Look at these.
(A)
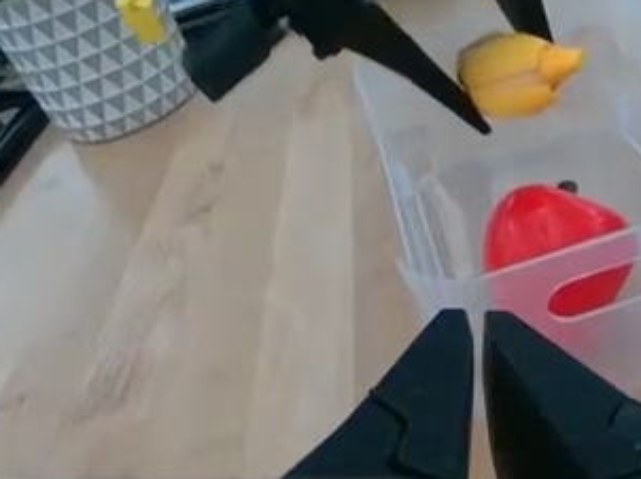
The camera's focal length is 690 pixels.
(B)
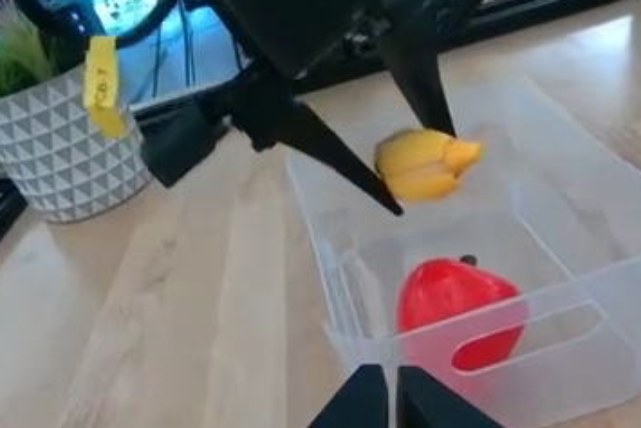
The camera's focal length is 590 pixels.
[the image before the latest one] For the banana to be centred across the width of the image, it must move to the left.
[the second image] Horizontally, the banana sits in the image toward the right.
